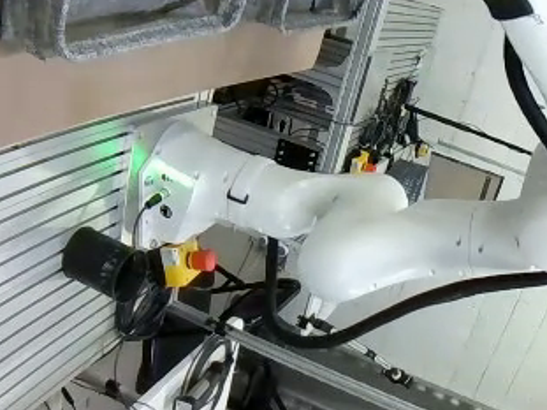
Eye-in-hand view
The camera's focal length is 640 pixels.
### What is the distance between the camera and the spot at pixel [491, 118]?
~3.518 m

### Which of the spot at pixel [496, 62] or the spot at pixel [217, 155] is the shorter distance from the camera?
the spot at pixel [217, 155]

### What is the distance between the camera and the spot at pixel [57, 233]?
~0.866 m

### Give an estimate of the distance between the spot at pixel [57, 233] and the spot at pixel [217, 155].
~0.276 m

